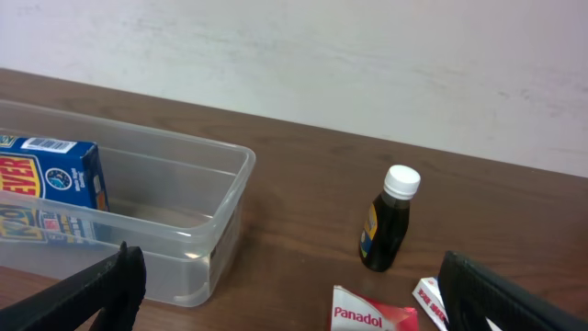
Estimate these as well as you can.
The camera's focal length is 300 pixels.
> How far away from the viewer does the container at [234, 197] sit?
9.6 inches
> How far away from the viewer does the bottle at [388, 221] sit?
11.3 inches
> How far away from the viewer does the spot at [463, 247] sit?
14.5 inches
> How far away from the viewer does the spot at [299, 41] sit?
21.0 inches
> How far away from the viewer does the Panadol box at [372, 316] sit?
9.3 inches
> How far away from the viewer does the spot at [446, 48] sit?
19.9 inches
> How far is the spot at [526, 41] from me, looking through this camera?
19.0 inches
